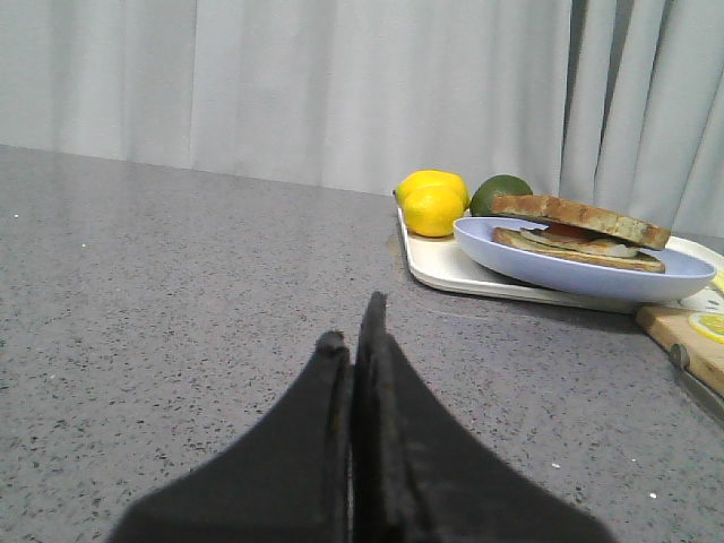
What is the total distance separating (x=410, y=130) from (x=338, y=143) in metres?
0.10

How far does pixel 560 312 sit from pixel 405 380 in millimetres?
393

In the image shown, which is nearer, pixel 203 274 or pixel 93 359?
pixel 93 359

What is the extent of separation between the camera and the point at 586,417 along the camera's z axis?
31.3cm

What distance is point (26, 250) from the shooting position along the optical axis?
435 mm

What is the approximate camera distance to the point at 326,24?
0.72 metres

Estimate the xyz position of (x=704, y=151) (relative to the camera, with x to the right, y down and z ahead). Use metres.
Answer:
(0.480, -0.134, 0.787)

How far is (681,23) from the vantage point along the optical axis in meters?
0.73

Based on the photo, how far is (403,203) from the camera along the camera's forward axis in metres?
0.61

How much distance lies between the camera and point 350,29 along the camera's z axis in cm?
72.8

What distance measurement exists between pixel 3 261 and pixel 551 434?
1.278 feet

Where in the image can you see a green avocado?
(493, 189)

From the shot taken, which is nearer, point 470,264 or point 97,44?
point 470,264

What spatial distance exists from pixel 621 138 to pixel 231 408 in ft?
2.28

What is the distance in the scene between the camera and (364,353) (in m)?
0.12

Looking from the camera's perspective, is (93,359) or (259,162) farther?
(259,162)

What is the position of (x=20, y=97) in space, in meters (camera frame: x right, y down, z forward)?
(-0.455, -0.197, 0.744)

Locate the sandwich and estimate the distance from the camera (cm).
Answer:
(576, 235), 50.4 cm

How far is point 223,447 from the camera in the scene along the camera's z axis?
25.2 cm
